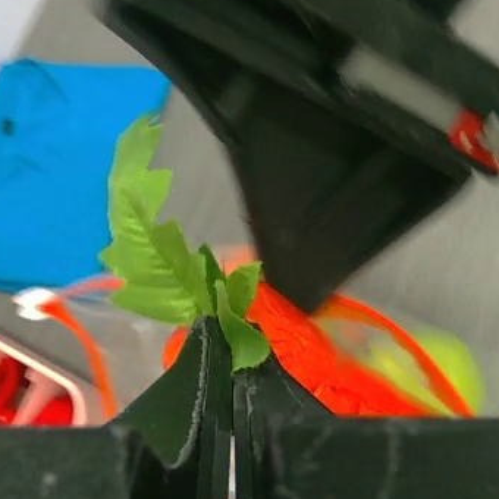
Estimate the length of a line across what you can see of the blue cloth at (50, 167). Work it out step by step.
Actual size ≈ 24.1 cm
Opposite edges: (4, 291), (88, 67)
Size in the image = √((88 − 4)² + (291 − 67)²) = 239 px
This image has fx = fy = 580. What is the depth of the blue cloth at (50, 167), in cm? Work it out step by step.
Distance from the camera = focal length × actual size / size in the image = 580 × 24.1 / 239 = 58.5 cm
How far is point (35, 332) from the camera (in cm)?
52.8
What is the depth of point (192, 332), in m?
0.133
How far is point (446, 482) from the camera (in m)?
0.032
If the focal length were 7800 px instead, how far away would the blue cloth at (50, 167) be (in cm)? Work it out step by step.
Distance from the camera = focal length × actual size / size in the image = 7800 × 24.1 / 239 = 786.5 cm
